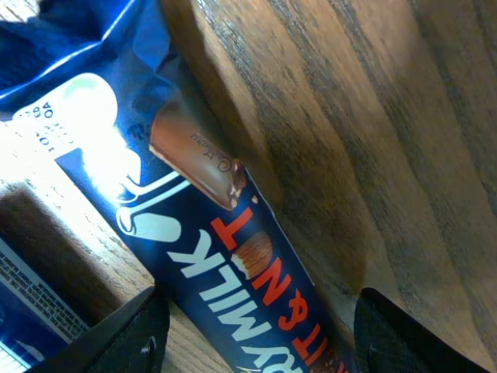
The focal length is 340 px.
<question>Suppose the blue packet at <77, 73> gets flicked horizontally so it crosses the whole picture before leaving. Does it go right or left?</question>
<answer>Right.</answer>
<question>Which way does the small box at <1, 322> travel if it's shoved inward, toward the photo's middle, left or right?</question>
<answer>Right.</answer>
